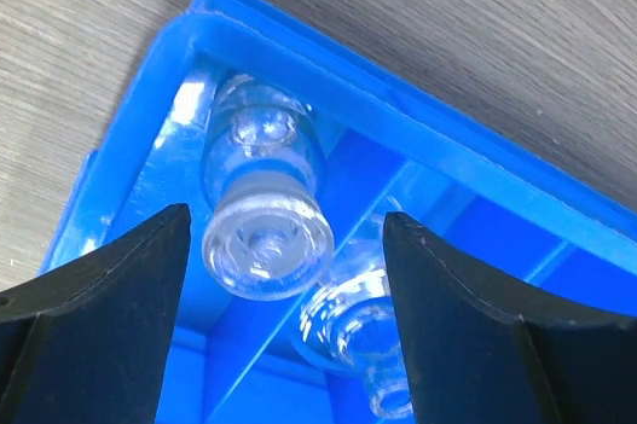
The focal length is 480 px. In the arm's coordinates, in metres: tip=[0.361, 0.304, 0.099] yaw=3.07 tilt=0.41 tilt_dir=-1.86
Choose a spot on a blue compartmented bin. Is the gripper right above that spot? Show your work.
Blue compartmented bin: at (295, 410)
Going straight down, the gripper lands at: (284, 218)
Error right in the picture ≈ 0.010 m
Error up in the picture ≈ -0.163 m
Picture right, in the arm's axes = (cos(yaw), sin(yaw)) = (cos(3.07), sin(3.07)) = (-0.997, 0.072)
Picture up, in the arm's axes = (-sin(yaw), cos(yaw)) = (-0.072, -0.997)
Move = error right · picture right + error up · picture up = 0.010 · (-0.997, 0.072) + (-0.163) · (-0.072, -0.997) = (0.002, 0.163) m
Target = tip + move = (0.361, 0.304) + (0.002, 0.163) = (0.363, 0.467) m
Distance to move = √(0.002² + 0.163²) = 0.163 m
Lined up (within 0.02 m)? 0.163 ≥ 0.02, so no
